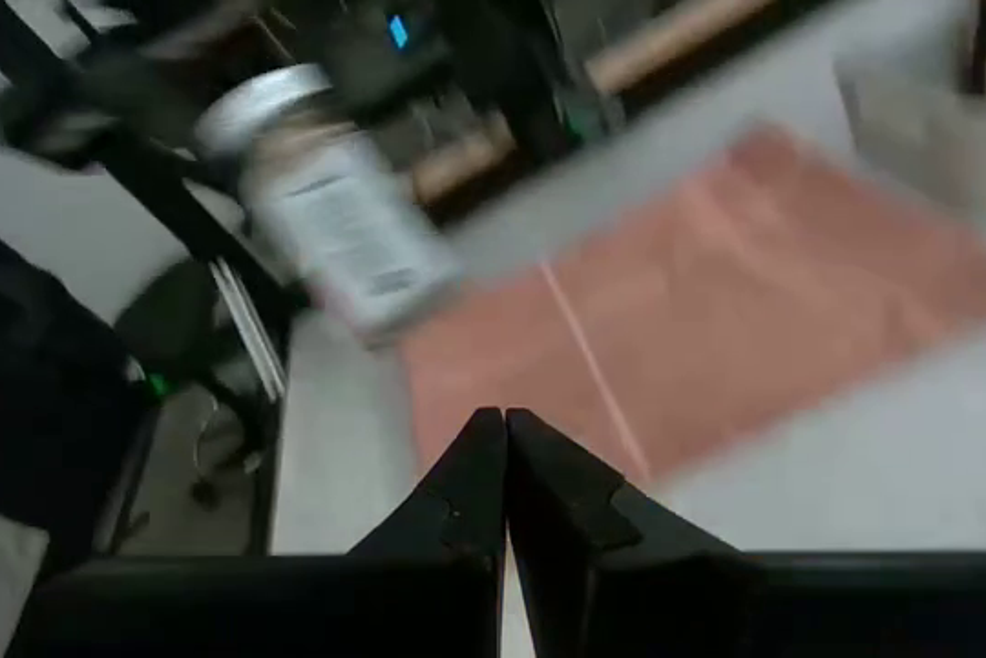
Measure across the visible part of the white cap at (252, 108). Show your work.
Real size ≈ 5.3 cm
Endpoints: (200, 146), (313, 65)
Size in the image = √((313 − 200)² + (146 − 65)²) = 139 px
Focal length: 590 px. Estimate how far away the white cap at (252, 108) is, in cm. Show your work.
Distance = focal length × real size / size in the image = 590 × 5.3 / 139 = 22.5 cm
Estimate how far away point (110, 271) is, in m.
2.743
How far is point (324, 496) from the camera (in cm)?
49.2
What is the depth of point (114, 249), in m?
2.783
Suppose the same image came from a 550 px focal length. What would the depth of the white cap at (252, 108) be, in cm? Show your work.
Distance = focal length × real size / size in the image = 550 × 5.3 / 139 = 21.0 cm
